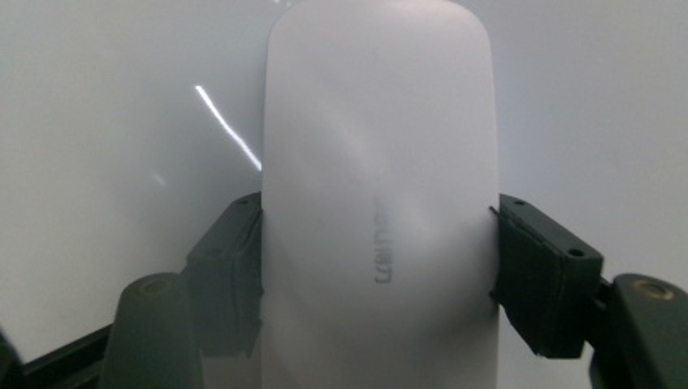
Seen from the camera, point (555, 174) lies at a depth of 15.9 centimetres.
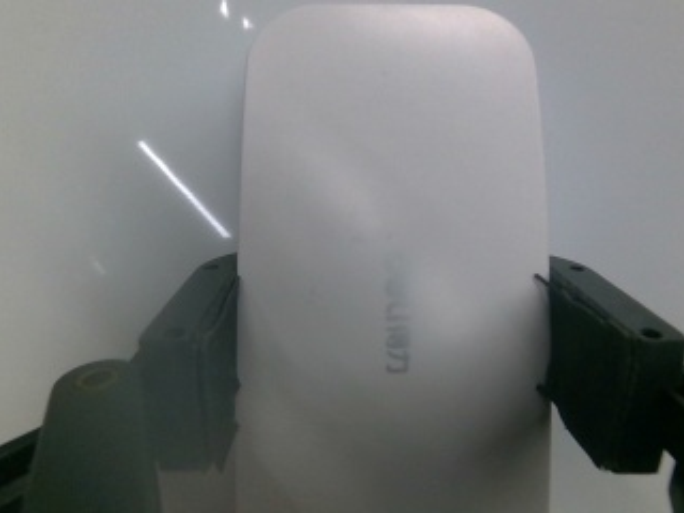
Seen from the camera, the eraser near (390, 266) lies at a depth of 8.7 centimetres.
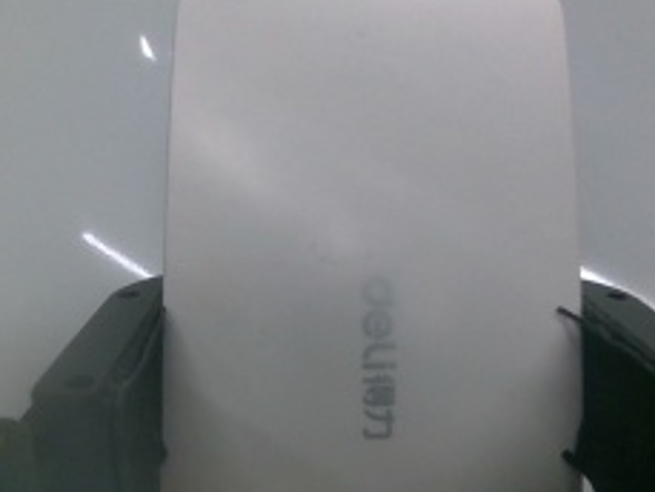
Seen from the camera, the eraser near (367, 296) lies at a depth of 8.7 centimetres.
